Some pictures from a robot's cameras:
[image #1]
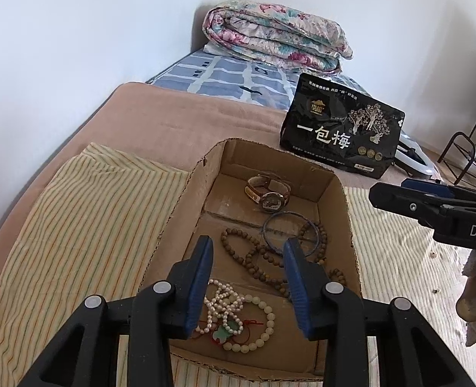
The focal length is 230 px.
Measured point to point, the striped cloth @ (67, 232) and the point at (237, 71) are 0.841 m apart.
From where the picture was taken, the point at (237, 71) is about 0.844 m away.
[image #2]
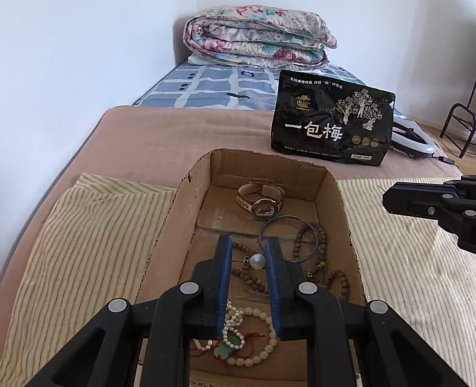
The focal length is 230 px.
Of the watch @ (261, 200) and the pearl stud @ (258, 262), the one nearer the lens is the pearl stud.
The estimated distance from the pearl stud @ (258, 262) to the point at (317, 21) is 1.193 m.
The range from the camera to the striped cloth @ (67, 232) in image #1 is 0.225 m.
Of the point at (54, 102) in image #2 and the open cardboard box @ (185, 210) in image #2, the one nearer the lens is the open cardboard box @ (185, 210) in image #2.
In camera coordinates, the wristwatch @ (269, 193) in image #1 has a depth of 0.310 m.
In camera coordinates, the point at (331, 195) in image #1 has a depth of 0.308 m.
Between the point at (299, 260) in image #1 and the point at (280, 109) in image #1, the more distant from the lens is the point at (280, 109) in image #1.
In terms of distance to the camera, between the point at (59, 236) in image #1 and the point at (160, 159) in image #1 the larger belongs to the point at (160, 159) in image #1.
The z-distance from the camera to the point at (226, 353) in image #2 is 0.170 m.
